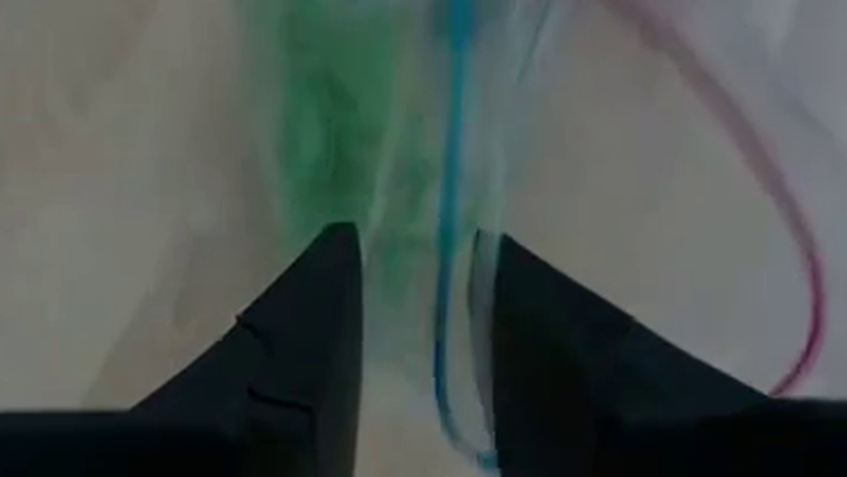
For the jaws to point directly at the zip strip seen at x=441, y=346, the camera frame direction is down.
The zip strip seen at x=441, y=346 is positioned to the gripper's right.
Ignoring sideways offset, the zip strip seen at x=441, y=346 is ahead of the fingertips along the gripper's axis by ninety-seven millimetres.
